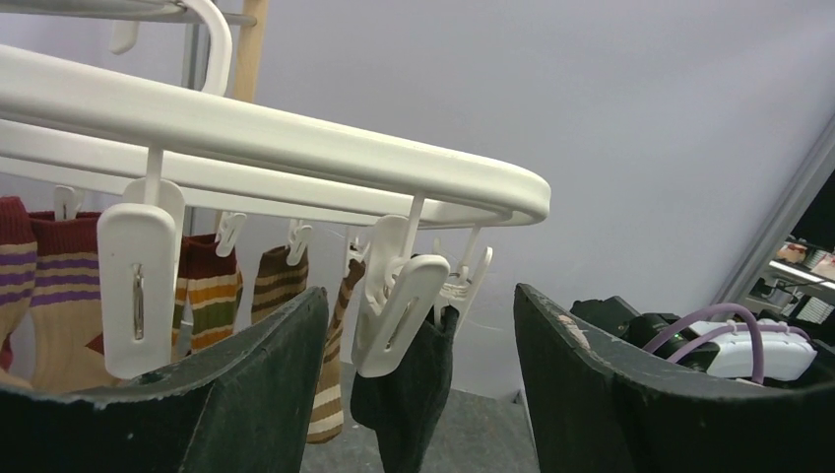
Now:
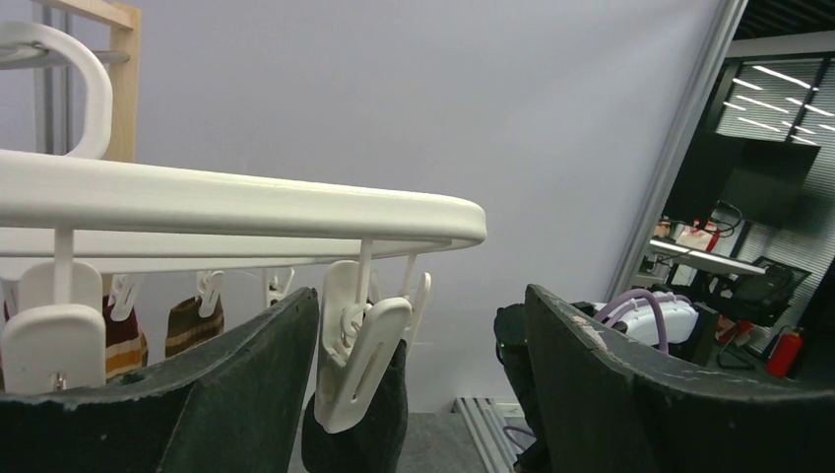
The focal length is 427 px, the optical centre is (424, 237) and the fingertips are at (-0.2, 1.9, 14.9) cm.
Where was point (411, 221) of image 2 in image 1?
[463, 182]
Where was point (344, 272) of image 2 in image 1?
[394, 227]
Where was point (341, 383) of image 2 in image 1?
[376, 331]
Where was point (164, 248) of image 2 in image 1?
[251, 188]
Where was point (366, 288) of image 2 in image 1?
[410, 245]
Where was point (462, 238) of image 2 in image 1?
[522, 211]
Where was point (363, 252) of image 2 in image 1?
[413, 209]
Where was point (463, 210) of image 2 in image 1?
[522, 179]
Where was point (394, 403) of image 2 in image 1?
[437, 368]
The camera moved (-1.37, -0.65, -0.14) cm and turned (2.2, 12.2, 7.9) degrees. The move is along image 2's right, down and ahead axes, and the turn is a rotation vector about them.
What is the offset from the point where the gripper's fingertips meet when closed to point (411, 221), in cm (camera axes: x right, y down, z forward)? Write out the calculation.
In image 1: (463, 182)
Lens distortion: small
Without the rotation = (463, 182) rotated by (-2.2, -12.2, -7.9) degrees = (365, 200)
Parallax in x = 365 - 411 = -46 px
Pixels from centre = 365 - 424 = -59 px
Depth = (focal length * move right - pixels from centre * move ahead) / parallax = (427 * (-1.37) - (-59) * (-0.14)) / (-46) = (-584.99 - 8.26) / (-46) = -593.25 / (-46) = 12.9 cm
Right of the camera = (x - centre x) * depth / focal length = (411 - 424) * 12.9 / 427 = -0.4 cm
Down from the camera = (y - centre y) * depth / focal length = (221 - 237) * 12.9 / 427 = -0.5 cm
Offset = (right, down, depth) - fingertips = (-0.4, -0.5, 12.9) - (-0.2, 1.9, 14.9) = (-0.2, -2.4, -2.0) cm
Would the fingertips close on that exact spot? no
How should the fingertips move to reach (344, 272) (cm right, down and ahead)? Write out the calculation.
In image 1: (394, 227)
Lens distortion: small
Without the rotation = (394, 227) rotated by (-2.2, -12.2, -7.9) degrees = (300, 254)
Parallax in x = 300 - 344 = -44 px
Pixels from centre = 300 - 424 = -124 px
Depth = (focal length * move right - pixels from centre * move ahead) / parallax = (427 * (-1.37) - (-124) * (-0.14)) / (-44) = (-584.99 - 17.36) / (-44) = -602.35 / (-44) = 13.7 cm
Right of the camera = (x - centre x) * depth / focal length = (344 - 424) * 13.7 / 427 = -2.6 cm
Down from the camera = (y - centre y) * depth / focal length = (272 - 237) * 13.7 / 427 = 1.1 cm
Offset = (right, down, depth) - fingertips = (-2.6, 1.1, 13.7) - (-0.2, 1.9, 14.9) = (-2.4, -0.8, -1.2) cm
Would the fingertips close on that exact spot? maybe
